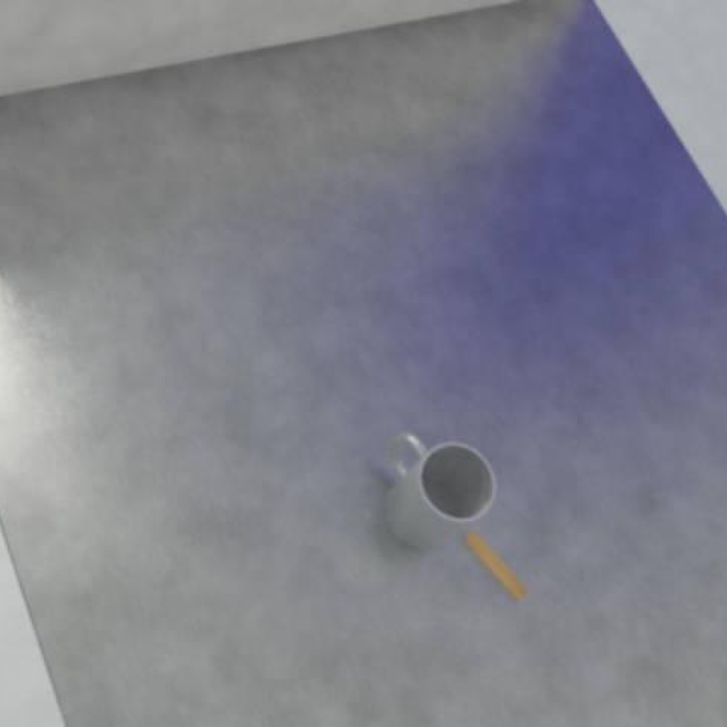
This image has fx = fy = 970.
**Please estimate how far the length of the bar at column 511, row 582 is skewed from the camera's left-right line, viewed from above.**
46°

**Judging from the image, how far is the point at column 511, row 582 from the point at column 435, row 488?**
12.6 cm

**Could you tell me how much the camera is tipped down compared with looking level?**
61°

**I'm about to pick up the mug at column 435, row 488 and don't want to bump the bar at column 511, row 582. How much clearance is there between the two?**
1.4 cm

